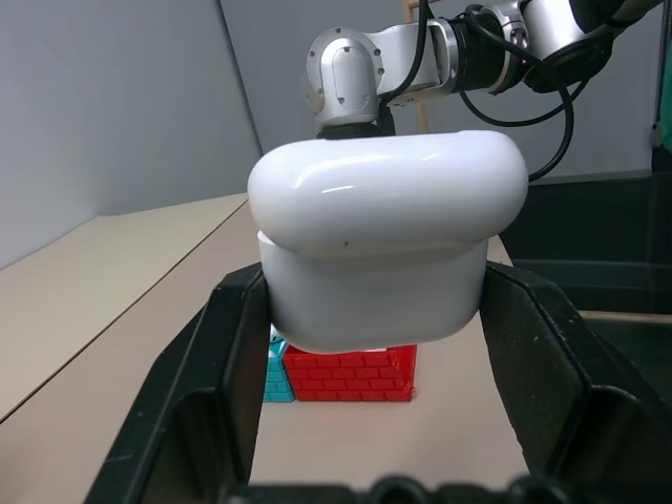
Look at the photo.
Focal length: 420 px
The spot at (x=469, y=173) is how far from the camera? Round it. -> Roughly 3 inches from the viewpoint.
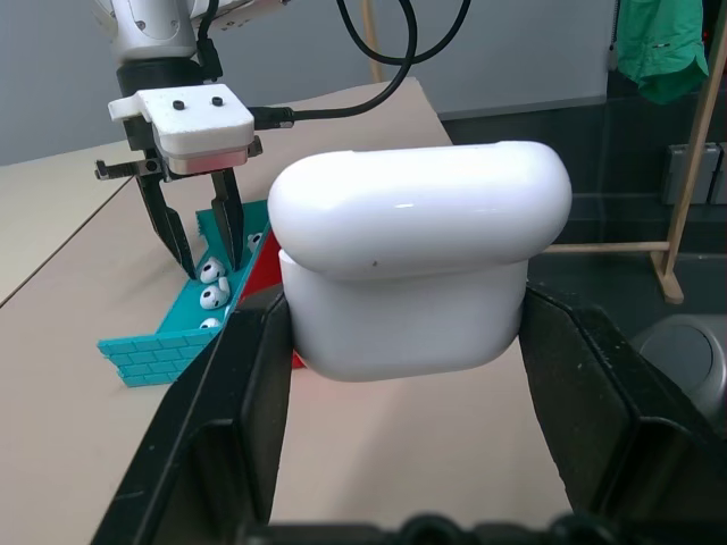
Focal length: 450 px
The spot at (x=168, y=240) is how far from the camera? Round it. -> Roughly 12 inches from the viewpoint.
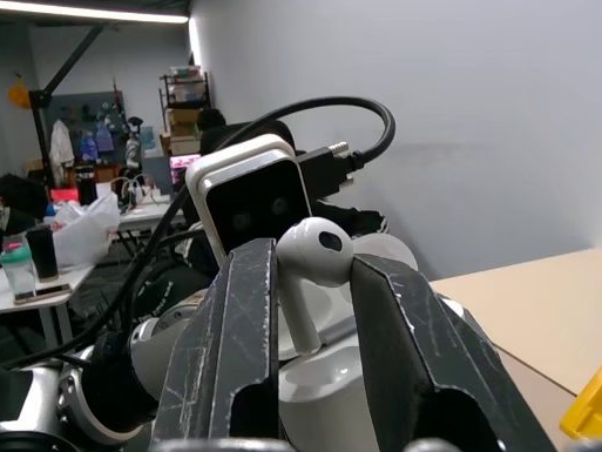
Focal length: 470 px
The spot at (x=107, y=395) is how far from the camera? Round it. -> Roughly 11 inches from the viewpoint.
